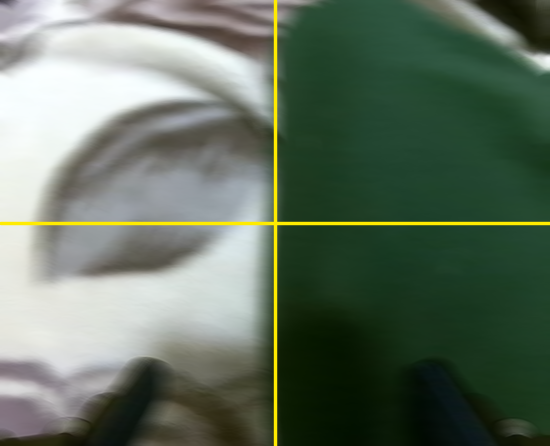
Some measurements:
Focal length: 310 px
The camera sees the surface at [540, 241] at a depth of 11 centimeters.
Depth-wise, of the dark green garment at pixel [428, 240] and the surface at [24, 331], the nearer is the dark green garment at pixel [428, 240].
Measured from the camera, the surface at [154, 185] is 19 centimeters away.
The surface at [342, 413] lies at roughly 10 centimeters from the camera.
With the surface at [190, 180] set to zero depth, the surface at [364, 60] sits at -5 centimeters.
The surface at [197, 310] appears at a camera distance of 17 centimeters.
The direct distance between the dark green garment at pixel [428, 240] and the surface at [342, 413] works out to 8 centimeters.
